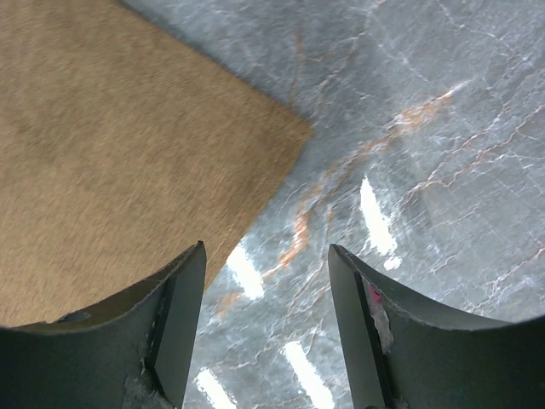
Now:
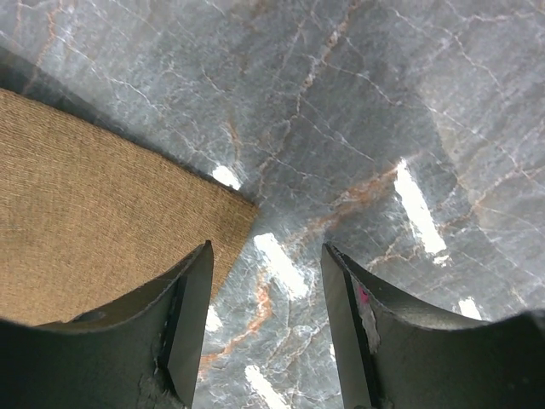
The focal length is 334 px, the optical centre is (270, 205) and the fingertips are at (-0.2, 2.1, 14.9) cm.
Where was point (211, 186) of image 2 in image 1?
[268, 101]
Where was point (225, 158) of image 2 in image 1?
[285, 74]
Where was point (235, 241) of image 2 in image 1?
[283, 163]
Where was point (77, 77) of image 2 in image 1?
out of view
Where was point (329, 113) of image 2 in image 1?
[396, 33]
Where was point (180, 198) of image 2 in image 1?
[231, 115]
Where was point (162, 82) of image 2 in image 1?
out of view
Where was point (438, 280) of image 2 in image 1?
[471, 207]
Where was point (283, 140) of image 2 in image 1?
[347, 57]
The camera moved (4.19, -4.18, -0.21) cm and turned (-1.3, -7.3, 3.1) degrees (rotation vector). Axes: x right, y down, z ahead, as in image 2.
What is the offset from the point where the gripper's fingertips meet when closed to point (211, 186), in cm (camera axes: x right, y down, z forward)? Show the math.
In image 1: (268, 101)
Lens distortion: small
With the camera's turn undone = (268, 101) rotated by (1.3, 7.3, -3.1) degrees = (305, 91)
Parallax in y = 91 - 186 = -95 px
Pixels from centre = 91 - 205 = -114 px
Depth = (focal length × move down - pixels from centre × move ahead) / parallax = (334 × (-4.18) - (-114) × (-0.21)) / (-95) = (-1396.12 - 23.94) / (-95) = -1420.06 / (-95) = 14.9 cm
Right of the camera = (x - centre x) × depth / focal length = (211 - 270) × 14.9 / 334 = -2.6 cm
Down from the camera = (y - centre y) × depth / focal length = (186 - 205) × 14.9 / 334 = -0.8 cm
From the fingertips = (right, down, depth) - fingertips = (-2.6, -0.8, 14.9) - (-0.2, 2.1, 14.9) = (-2.4, -2.9, 0.0) cm
Would the fingertips close on that exact spot? no
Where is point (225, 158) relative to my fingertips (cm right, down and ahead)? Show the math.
In image 1: (285, 74)
Lens distortion: small
With the camera's turn undone = (285, 74) rotated by (1.3, 7.3, -3.1) degrees = (321, 62)
Parallax in x = 321 - 225 = 96 px
Pixels from centre = 321 - 270 = 51 px
Depth = (focal length × move right - pixels from centre × move ahead) / parallax = (334 × 4.19 - 51 × (-0.21)) / 96 = (1399.46 - (-10.71)) / 96 = 1410.17 / 96 = 14.7 cm
Right of the camera = (x - centre x) × depth / focal length = (225 - 270) × 14.7 / 334 = -2.0 cm
Down from the camera = (y - centre y) × depth / focal length = (158 - 205) × 14.7 / 334 = -2.1 cm
From the fingertips = (right, down, depth) - fingertips = (-2.0, -2.1, 14.7) - (-0.2, 2.1, 14.9) = (-1.8, -4.2, -0.2) cm
Would the fingertips close on that exact spot? no
